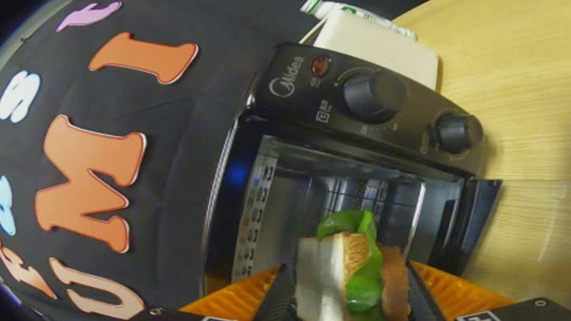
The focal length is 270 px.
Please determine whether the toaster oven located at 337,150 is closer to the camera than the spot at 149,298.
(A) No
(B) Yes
(B) Yes
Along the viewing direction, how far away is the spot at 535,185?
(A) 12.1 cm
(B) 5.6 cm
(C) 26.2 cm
(A) 12.1 cm
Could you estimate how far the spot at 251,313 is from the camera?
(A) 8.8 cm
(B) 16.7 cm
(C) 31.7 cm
(A) 8.8 cm
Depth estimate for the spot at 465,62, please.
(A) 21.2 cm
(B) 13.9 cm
(A) 21.2 cm
